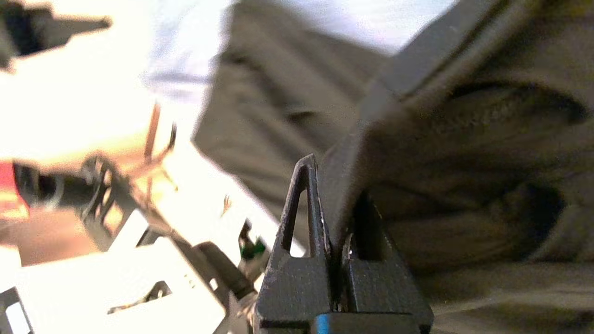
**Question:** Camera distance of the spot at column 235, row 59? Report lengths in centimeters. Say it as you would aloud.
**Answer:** thirty-four centimetres

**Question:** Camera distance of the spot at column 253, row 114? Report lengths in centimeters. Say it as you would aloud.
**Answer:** thirty-three centimetres

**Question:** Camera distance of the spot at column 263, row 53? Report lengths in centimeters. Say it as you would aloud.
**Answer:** thirty-one centimetres

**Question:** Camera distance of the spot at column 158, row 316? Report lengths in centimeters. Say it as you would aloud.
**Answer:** forty-five centimetres

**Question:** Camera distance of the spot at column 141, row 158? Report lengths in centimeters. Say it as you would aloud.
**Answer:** two hundred twenty centimetres

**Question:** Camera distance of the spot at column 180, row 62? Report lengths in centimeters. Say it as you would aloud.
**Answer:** forty-one centimetres

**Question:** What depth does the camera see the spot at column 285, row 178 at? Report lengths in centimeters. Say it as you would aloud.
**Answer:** thirty-one centimetres

